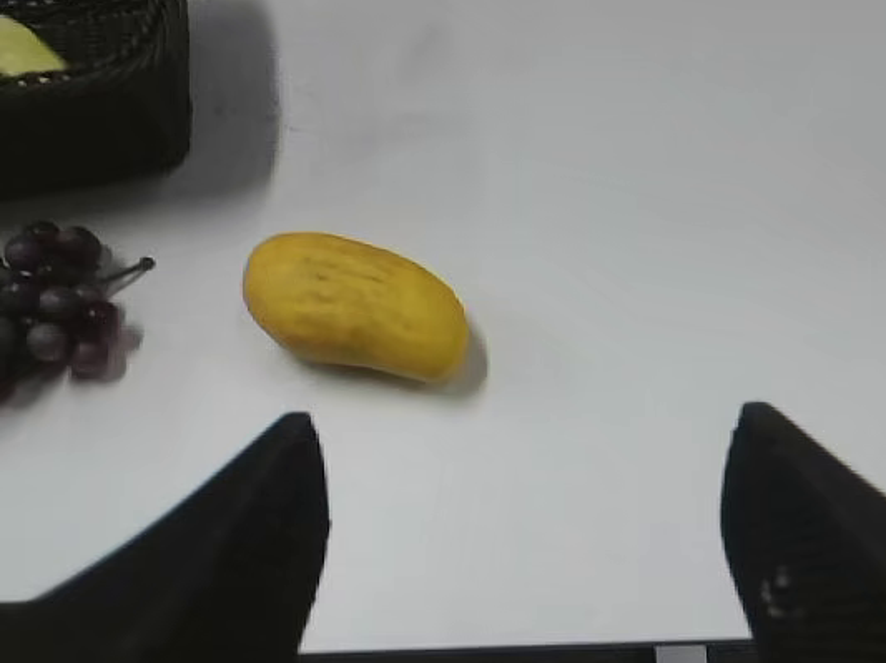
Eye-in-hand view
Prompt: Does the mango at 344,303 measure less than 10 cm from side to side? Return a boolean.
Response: true

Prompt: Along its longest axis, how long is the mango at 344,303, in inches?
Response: It's about 4.0 in long.

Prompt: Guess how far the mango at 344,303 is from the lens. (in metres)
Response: Close to 0.363 m.

